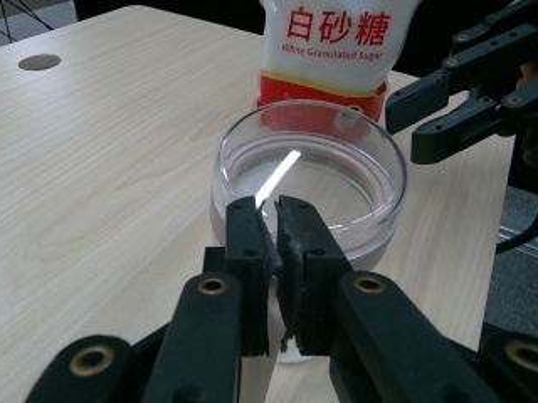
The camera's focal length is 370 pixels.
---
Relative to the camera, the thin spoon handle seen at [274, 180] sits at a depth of 160 millimetres.
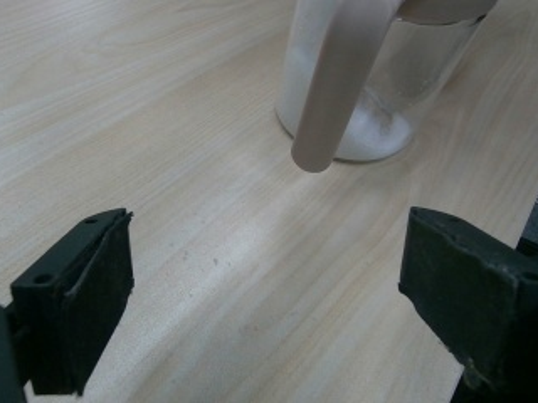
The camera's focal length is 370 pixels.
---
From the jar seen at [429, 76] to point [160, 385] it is 160 millimetres.
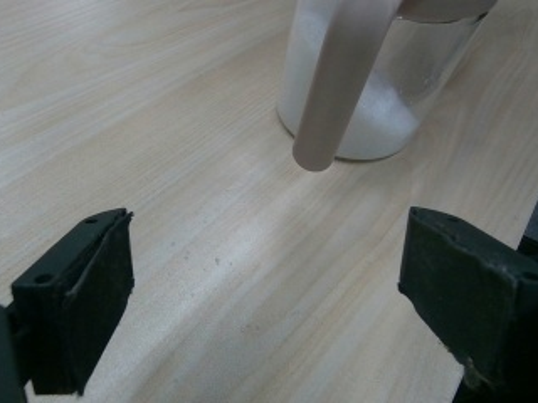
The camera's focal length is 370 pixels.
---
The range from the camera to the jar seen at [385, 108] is 167 millimetres.
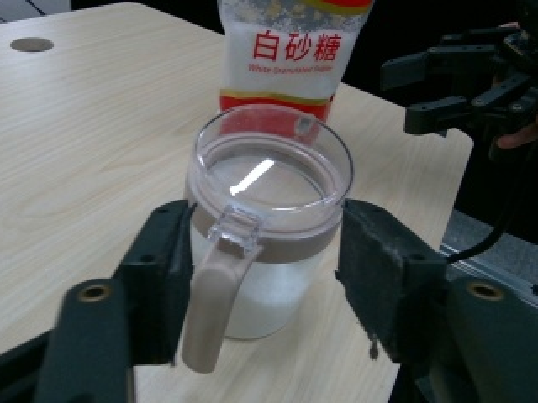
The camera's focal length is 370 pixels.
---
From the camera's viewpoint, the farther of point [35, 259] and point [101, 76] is point [101, 76].
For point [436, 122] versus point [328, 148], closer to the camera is point [328, 148].
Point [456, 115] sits 278 millimetres from the camera.
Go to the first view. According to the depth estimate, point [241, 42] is 492 millimetres from the camera.
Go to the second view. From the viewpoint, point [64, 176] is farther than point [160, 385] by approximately 42 millimetres.
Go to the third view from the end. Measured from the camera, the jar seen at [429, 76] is 161 millimetres away.
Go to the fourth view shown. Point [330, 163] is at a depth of 190 millimetres.
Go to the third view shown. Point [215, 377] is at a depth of 121 millimetres.
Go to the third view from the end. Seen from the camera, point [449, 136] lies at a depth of 221 millimetres.
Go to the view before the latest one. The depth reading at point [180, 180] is 168 millimetres.
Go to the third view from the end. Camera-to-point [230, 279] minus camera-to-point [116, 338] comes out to 21 millimetres.
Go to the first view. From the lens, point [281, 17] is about 271 millimetres away.
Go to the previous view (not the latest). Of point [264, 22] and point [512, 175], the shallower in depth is point [512, 175].
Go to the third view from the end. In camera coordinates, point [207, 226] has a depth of 156 millimetres.
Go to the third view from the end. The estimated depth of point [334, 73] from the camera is 121 millimetres.
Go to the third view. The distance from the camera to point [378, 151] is 188 millimetres.
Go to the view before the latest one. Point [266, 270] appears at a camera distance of 148 millimetres.
